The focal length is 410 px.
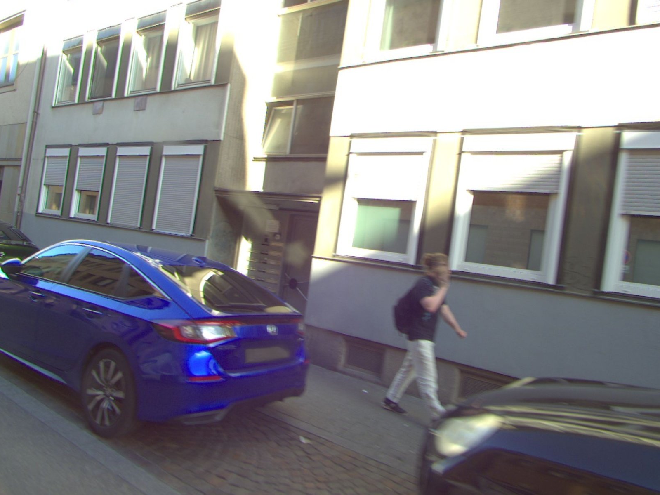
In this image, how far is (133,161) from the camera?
28.5ft

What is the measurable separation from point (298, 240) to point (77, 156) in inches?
248

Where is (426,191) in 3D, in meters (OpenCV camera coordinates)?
(1.23, -0.68, 5.17)

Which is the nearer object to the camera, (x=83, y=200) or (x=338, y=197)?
(x=338, y=197)

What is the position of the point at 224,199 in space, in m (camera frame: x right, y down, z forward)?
(-1.90, -0.83, 7.45)

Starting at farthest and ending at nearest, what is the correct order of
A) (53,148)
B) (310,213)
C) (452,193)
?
(53,148), (310,213), (452,193)

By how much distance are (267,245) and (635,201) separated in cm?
556

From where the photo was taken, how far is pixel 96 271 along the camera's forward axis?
159 inches

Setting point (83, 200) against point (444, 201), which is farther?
point (83, 200)

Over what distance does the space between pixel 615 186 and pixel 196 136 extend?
661 centimetres

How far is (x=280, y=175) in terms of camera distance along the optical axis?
7455mm

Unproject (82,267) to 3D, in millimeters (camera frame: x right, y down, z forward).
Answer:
(-2276, 178, 3825)

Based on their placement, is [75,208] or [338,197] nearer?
[338,197]

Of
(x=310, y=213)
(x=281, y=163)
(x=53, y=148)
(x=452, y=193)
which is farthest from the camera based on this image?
(x=53, y=148)

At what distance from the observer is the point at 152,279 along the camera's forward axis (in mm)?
3237

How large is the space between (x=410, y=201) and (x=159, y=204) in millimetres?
5182

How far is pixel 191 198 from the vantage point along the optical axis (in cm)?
761

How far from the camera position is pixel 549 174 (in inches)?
177

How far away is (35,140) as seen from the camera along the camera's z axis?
36.4 ft

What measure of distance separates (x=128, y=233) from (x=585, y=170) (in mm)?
8096

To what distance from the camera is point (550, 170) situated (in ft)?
14.7

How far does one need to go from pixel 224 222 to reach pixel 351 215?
110 inches

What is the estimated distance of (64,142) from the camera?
10284 millimetres
